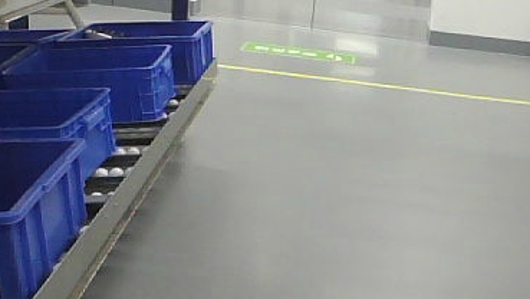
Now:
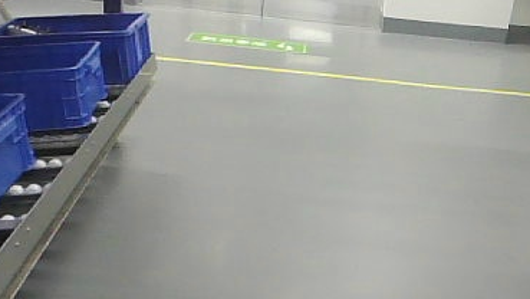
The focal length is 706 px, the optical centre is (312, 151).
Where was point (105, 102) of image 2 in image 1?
[174, 101]
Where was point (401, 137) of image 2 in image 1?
[446, 144]
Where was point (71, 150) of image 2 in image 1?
[146, 141]
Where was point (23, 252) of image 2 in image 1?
[111, 224]
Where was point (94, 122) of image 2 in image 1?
[165, 118]
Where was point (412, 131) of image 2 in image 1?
[457, 139]
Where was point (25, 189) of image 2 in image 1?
[109, 171]
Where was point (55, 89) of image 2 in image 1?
[133, 86]
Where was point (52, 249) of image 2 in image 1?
[127, 231]
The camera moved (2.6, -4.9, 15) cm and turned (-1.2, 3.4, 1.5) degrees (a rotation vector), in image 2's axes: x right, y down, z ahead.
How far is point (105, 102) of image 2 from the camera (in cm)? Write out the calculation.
Same point in image 1: (174, 101)
Lens distortion: small
With the camera's turn undone = (174, 101) rotated by (1.2, -3.4, -1.5) degrees = (128, 90)
Parallax in x = 128 - 105 = 23 px
Pixels from centre = 128 - 312 = -184 px
Depth = (focal length · move right - pixels from centre · move ahead) / parallax = (706 · 2.6 - (-184) · 15) / 23 = (1835.6 - (-2760)) / 23 = 4595.6 / 23 = 199.8 cm
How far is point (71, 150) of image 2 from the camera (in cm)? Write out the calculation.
Same point in image 1: (146, 141)
Lens distortion: small
With the camera's turn undone = (146, 141) rotated by (1.2, -3.4, -1.5) degrees = (101, 131)
Parallax in x = 101 - 71 = 30 px
Pixels from centre = 101 - 312 = -211 px
Depth = (focal length · move right - pixels from centre · move ahead) / parallax = (706 · 2.6 - (-211) · 15) / 30 = (1835.6 - (-3165)) / 30 = 5000.6 / 30 = 166.7 cm
